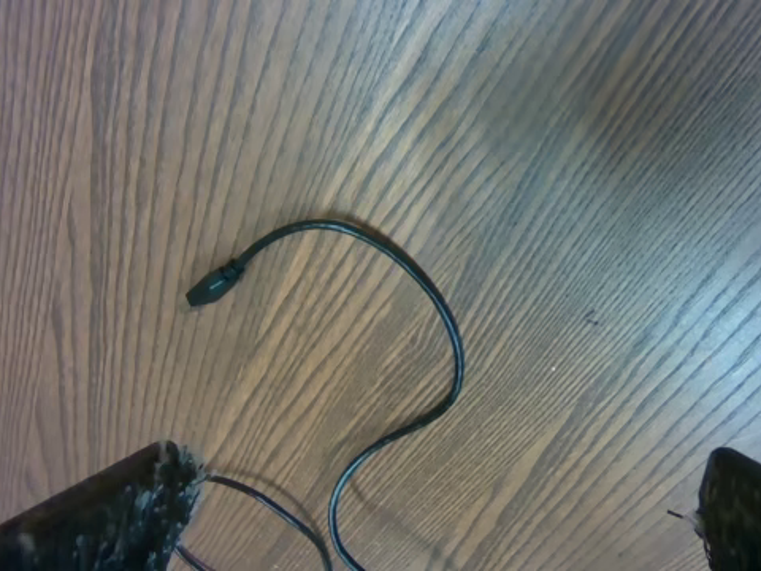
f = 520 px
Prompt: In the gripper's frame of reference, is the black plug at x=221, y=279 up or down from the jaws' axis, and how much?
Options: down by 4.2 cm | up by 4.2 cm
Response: down by 4.2 cm

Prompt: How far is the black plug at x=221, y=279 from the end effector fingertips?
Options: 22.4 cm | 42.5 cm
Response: 22.4 cm

